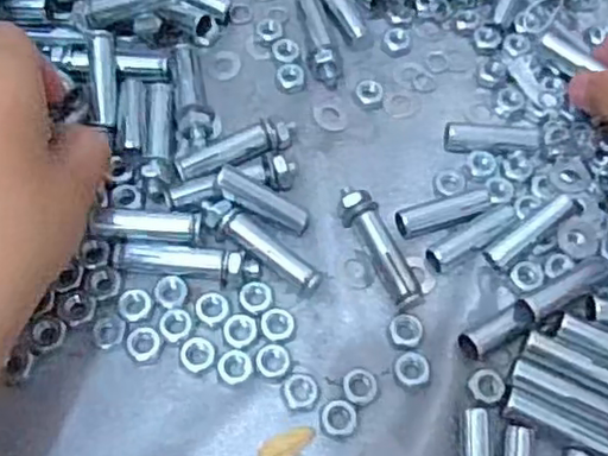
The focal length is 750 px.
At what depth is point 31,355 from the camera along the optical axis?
271 mm

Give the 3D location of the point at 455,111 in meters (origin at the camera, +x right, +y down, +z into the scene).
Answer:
(0.068, -0.053, 0.341)

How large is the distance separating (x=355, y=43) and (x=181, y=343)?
164 mm

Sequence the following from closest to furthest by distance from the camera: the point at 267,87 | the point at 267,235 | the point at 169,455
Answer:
the point at 169,455, the point at 267,235, the point at 267,87

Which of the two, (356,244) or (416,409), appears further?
(356,244)

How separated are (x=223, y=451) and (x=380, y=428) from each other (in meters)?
0.056

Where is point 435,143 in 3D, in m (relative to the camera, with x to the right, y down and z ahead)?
(0.058, -0.037, 0.334)

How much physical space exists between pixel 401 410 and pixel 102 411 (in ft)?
0.351

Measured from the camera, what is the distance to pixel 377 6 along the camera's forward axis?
14.22 inches

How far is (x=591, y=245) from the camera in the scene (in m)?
0.305

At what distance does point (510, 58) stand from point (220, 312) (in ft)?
0.592

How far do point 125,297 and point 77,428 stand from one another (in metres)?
0.050

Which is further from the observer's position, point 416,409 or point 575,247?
point 575,247

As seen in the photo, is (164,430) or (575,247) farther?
(575,247)

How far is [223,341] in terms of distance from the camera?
279 millimetres

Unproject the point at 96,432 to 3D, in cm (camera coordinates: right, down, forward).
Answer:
(-7.3, 7.2, 26.3)

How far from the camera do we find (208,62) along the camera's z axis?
1.137 feet

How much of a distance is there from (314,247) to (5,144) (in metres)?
0.125

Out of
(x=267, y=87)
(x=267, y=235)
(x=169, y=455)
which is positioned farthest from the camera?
(x=267, y=87)

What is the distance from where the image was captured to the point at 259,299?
11.35 inches

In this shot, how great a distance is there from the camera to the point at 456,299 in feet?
0.966

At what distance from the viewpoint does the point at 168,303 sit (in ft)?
0.934

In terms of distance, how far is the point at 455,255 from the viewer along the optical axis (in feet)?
0.982
